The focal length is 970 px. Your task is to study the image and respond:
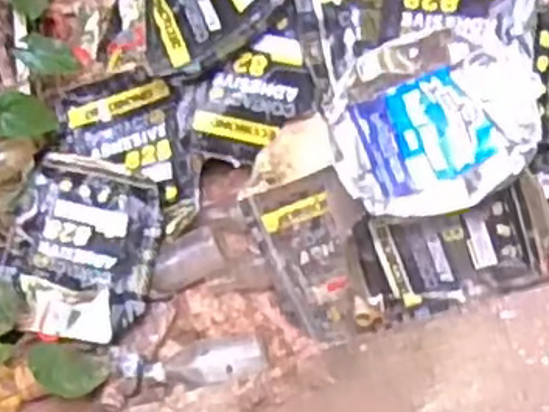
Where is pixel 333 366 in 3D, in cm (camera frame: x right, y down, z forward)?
(7.4, 20.1, 121.1)

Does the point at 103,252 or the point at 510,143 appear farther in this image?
the point at 103,252

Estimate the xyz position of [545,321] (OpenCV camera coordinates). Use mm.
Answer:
(343, 146, 1221)

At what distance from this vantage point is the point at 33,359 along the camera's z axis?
52.63 inches

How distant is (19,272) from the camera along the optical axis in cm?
140.0

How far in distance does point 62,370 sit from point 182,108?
40.5 centimetres

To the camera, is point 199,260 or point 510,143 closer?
point 510,143

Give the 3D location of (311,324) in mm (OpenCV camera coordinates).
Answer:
(53, 166, 1359)

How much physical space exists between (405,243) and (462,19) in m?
0.306

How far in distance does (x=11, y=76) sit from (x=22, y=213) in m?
0.223

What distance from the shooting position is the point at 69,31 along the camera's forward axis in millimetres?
1490

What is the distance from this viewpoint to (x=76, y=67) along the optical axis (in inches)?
56.67

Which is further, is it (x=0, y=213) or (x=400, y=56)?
(x=0, y=213)

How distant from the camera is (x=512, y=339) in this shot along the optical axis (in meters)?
1.215

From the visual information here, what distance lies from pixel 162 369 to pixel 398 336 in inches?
13.90

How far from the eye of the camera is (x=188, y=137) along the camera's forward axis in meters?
1.400

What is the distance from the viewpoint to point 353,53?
1305 mm

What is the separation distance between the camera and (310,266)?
1329 millimetres

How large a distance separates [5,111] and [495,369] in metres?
0.756

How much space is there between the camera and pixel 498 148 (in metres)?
1.229

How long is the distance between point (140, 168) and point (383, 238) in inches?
15.21
